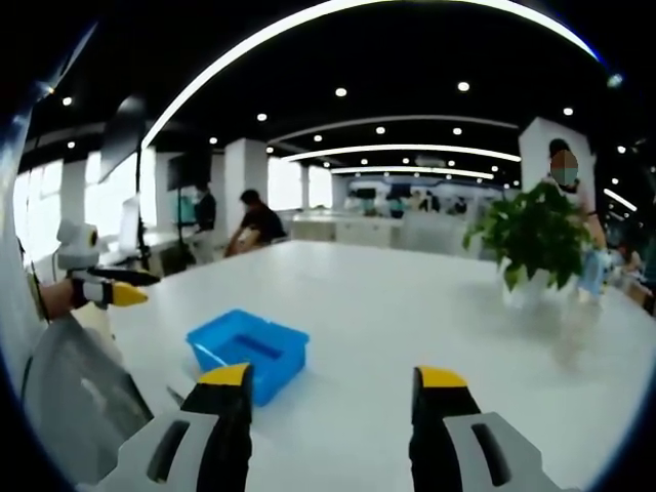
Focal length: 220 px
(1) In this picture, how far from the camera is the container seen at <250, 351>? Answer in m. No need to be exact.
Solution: 0.3 m
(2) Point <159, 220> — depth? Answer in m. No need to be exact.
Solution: 2.9 m
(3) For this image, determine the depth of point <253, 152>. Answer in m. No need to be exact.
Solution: 3.5 m
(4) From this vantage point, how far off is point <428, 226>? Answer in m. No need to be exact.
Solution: 1.6 m
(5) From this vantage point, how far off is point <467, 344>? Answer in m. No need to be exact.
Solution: 0.3 m
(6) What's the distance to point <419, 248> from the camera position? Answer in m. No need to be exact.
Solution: 1.6 m
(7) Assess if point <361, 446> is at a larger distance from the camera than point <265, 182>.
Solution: no
